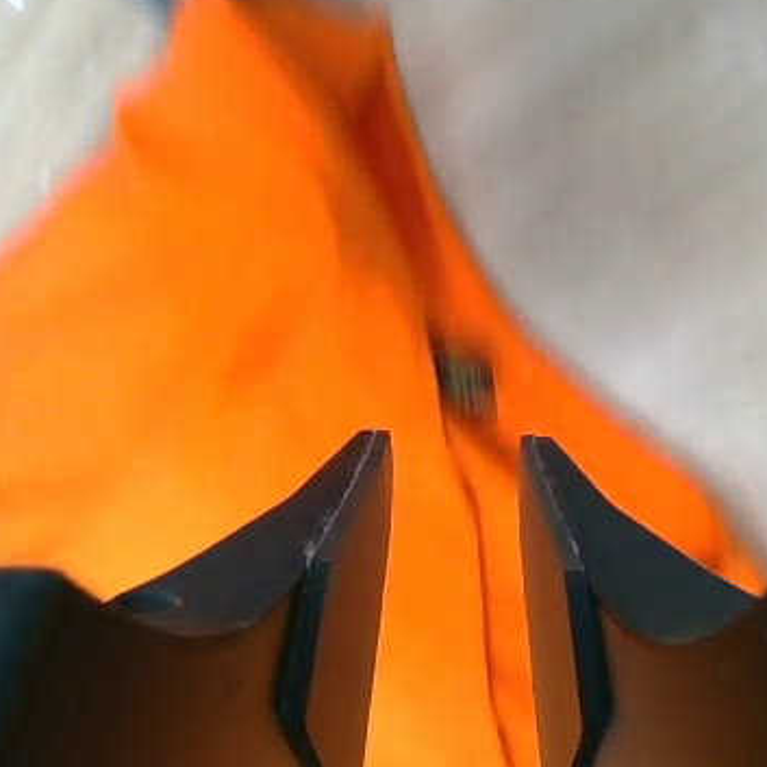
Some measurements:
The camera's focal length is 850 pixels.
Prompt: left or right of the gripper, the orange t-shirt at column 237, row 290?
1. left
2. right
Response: 1. left

